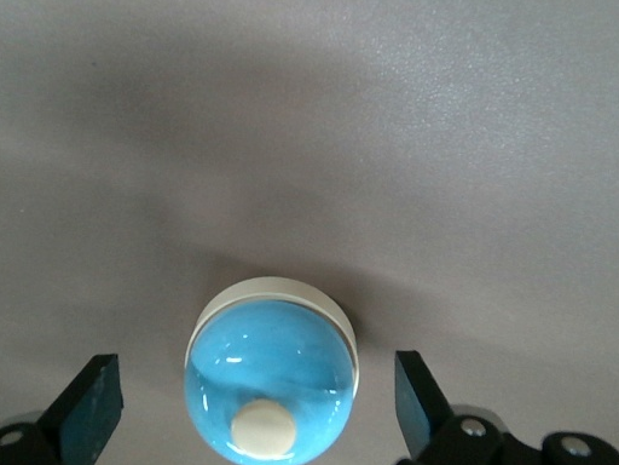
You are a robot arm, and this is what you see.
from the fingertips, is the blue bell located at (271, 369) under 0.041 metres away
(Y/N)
Y
